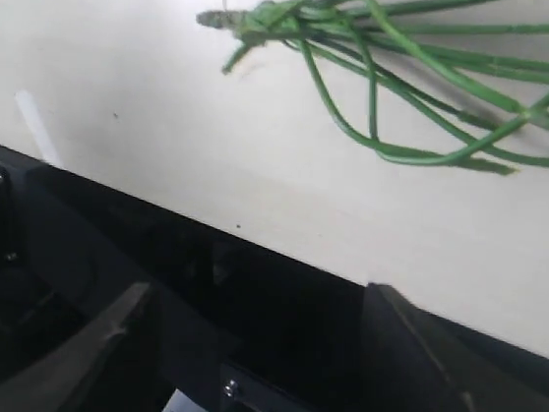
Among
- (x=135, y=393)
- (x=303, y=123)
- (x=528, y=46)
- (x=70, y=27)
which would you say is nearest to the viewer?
(x=135, y=393)

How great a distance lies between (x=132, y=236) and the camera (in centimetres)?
39.7

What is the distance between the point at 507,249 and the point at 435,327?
12.2 cm

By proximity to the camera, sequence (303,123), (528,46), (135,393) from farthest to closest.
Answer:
1. (303,123)
2. (528,46)
3. (135,393)

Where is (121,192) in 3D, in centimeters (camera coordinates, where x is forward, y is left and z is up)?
(35.5, 11.2, 1.0)

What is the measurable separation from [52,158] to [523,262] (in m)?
0.34

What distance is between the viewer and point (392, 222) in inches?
9.04

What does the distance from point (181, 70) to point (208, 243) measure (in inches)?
4.78

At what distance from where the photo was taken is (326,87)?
0.23 m

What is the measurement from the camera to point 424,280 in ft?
0.76

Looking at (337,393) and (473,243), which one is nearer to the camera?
(473,243)

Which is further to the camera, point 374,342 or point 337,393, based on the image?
point 337,393

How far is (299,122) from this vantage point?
24.2 centimetres

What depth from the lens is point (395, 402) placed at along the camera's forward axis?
0.10 m

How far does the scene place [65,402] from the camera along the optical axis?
68 mm

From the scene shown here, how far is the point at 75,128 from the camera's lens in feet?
1.17

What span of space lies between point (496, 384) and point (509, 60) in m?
0.14

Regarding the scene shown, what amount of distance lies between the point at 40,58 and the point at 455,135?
0.982ft

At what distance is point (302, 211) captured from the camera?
26.0 cm

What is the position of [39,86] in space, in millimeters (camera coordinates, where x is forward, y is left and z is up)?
(364, 178, 91)

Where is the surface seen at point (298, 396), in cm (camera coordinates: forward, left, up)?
(27.3, -1.3, -10.5)

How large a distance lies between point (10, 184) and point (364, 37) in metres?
0.34

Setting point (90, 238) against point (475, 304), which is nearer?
point (475, 304)
